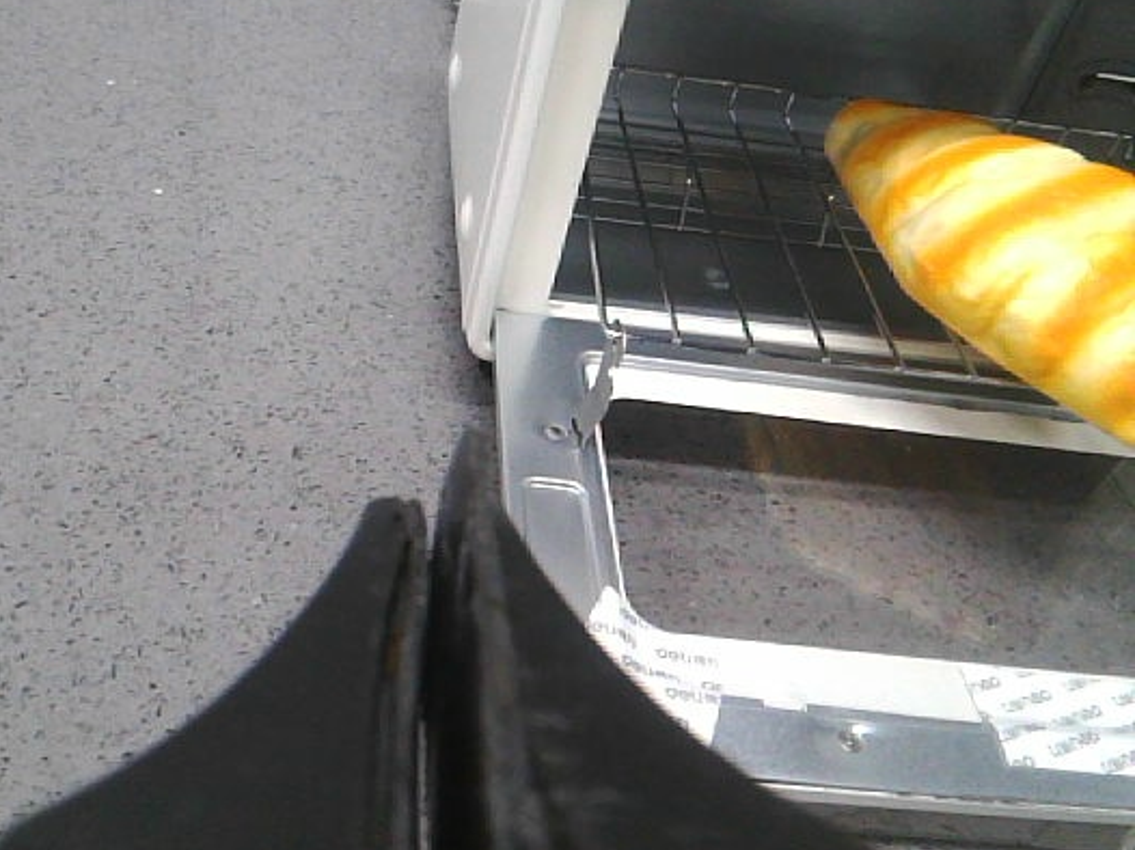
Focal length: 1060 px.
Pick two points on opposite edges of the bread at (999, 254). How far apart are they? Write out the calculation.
Actual size ~ 6.9 cm
Edge pixels: (955, 328), (1065, 147)
Size in pixels = sqrt((1065 - 955)**2 + (328 - 147)**2) = 212 px
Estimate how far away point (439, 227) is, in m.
0.471
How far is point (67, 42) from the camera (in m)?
0.555
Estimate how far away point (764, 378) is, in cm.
35.5
